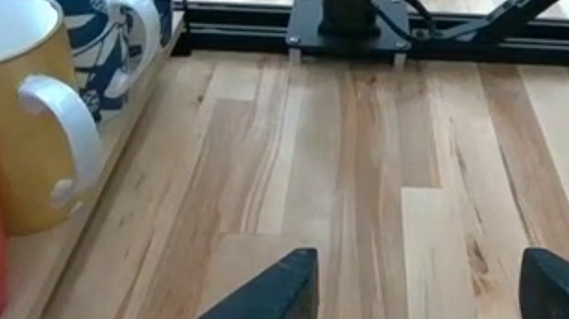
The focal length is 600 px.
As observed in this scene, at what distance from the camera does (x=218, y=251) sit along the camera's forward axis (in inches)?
16.64

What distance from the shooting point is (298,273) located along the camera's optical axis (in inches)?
3.62

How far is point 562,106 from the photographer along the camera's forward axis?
548 millimetres

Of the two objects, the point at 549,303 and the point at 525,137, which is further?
the point at 525,137

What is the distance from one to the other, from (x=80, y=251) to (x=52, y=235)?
52 mm

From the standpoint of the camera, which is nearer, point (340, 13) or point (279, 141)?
point (279, 141)

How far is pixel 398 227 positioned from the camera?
43.1 centimetres

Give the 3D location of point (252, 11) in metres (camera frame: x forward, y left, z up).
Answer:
(0.667, 0.032, 0.161)

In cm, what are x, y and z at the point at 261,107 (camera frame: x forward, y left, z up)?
(56.0, 1.9, 4.7)

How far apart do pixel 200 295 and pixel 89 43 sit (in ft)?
0.594

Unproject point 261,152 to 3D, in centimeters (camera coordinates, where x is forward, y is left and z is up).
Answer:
(50.7, 1.7, 0.6)

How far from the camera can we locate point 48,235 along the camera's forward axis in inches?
14.90

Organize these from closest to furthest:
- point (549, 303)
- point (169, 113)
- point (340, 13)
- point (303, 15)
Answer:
point (549, 303) → point (169, 113) → point (340, 13) → point (303, 15)

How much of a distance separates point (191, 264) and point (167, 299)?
32mm

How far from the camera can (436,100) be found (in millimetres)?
560

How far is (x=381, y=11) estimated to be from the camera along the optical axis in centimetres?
61.6

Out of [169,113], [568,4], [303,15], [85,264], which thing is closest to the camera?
[85,264]

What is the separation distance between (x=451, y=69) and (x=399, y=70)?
0.180ft

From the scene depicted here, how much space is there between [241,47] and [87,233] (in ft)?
0.903

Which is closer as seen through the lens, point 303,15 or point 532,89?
point 532,89

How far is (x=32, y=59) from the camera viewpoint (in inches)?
12.41

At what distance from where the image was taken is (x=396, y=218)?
438 mm

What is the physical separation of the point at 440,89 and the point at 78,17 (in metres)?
0.331
